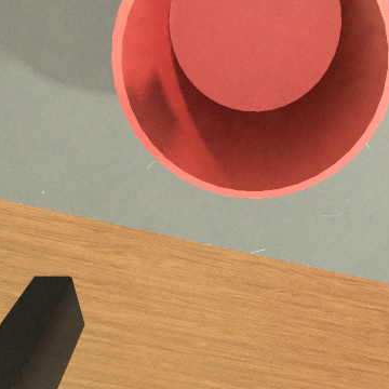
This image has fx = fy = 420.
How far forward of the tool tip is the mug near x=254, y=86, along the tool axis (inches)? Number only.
5.7
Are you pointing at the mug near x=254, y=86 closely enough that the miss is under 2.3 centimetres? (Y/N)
Y
